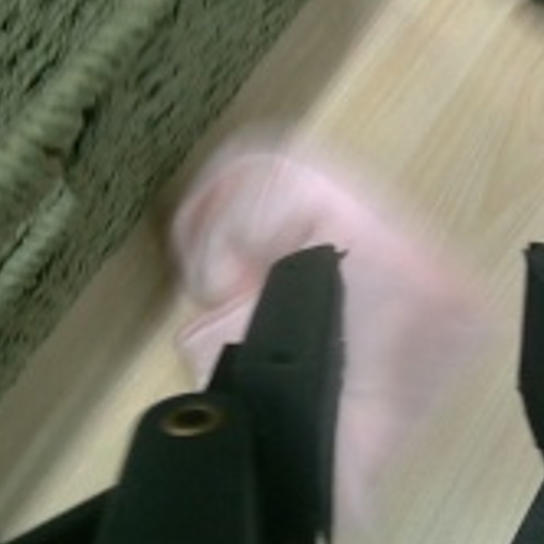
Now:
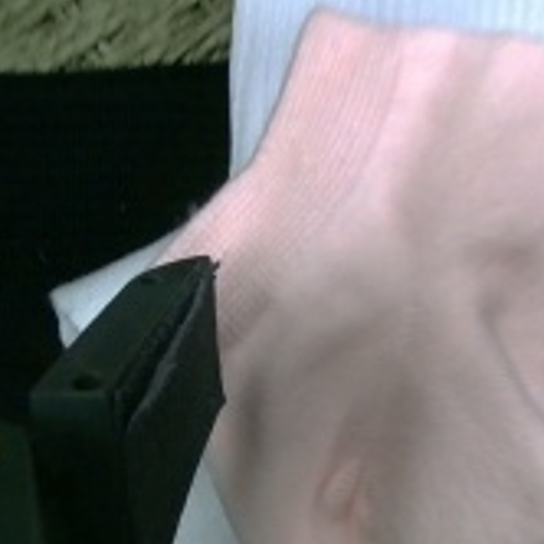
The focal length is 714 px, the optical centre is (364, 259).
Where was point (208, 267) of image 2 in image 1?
on the gripper
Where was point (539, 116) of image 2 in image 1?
out of view
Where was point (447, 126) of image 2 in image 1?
out of view
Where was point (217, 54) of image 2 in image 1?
out of view
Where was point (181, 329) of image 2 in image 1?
on the gripper
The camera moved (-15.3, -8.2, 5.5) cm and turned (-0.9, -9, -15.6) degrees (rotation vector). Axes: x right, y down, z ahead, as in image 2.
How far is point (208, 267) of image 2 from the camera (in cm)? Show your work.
Match in image 1: it moves with the camera, so can't triangulate
Depth by eye ~ 9.2 cm
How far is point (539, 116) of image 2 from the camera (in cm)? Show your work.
Match in image 1: out of view, so can't triangulate
Depth by eye ~ 11.3 cm
